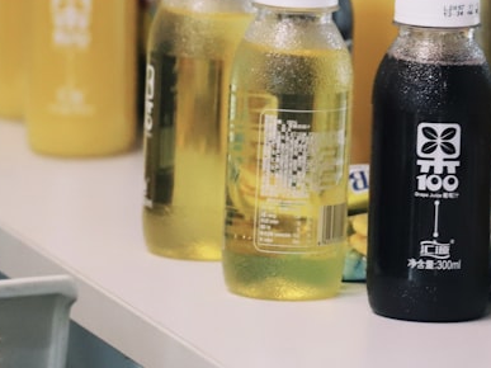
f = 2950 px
Prompt: i need the depth for the dark liquid in bottle at pixel (x=430, y=189)
(a) 0.64 m
(b) 0.94 m
(c) 2.00 m
(d) 1.37 m
Response: (d) 1.37 m

Prompt: i need the depth for the plastic bottle at pixel (x=288, y=141)
(a) 0.50 m
(b) 0.84 m
(c) 1.38 m
(d) 0.30 m
Response: (c) 1.38 m

